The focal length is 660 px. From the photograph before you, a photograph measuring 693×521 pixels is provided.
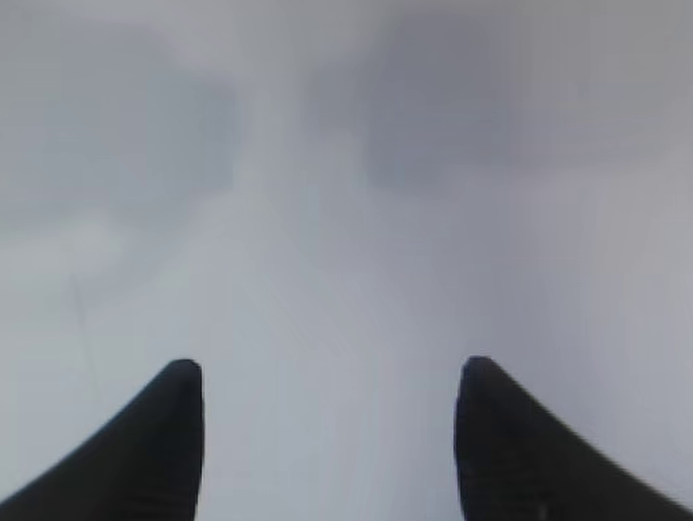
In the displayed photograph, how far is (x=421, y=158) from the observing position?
0.242 m

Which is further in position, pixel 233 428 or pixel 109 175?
pixel 233 428

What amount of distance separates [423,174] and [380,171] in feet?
0.054

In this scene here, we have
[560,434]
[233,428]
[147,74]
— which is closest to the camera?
[560,434]

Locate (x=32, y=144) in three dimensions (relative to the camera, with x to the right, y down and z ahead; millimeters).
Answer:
(-103, -38, 213)

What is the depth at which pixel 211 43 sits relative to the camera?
0.219 meters

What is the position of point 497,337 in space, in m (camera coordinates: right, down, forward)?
(0.058, 0.029, 0.260)

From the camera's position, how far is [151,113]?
0.219 meters

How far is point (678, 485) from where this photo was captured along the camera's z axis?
0.948ft

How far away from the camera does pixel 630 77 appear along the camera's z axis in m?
0.254

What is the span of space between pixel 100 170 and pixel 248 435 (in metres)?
0.108

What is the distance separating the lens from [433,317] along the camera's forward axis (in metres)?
0.253

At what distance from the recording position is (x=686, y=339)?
27.8cm

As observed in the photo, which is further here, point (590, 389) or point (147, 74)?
point (590, 389)

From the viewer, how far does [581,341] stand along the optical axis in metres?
0.268

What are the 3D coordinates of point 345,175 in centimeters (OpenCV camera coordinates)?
(0.0, -3.1, 23.7)

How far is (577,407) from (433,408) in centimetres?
6.0

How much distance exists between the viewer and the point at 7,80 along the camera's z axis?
20.8 centimetres

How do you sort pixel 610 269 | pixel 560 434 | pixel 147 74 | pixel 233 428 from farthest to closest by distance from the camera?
pixel 610 269 > pixel 233 428 > pixel 147 74 > pixel 560 434

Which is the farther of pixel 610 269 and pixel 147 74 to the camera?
pixel 610 269

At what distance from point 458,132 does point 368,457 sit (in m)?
0.126

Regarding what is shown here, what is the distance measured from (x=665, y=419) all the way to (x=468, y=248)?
11.3cm
